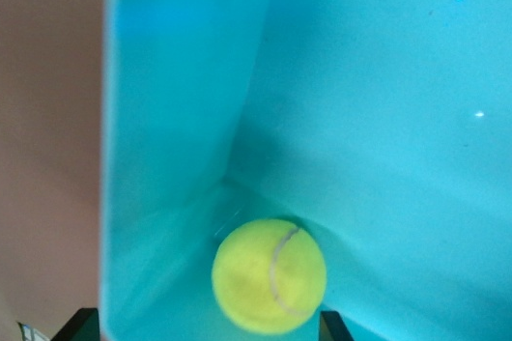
What's the lateral misalignment of the blue bin at <354, 94> relative to the jaws?

right by 6.7 cm

Would the gripper still be short of the blue bin at <354, 94> after advancing 4 cm in the direction it points? (yes/no)

no

Side of the yellow-green tennis ball at <270, 272> with respect to the end effector: left or right?

right

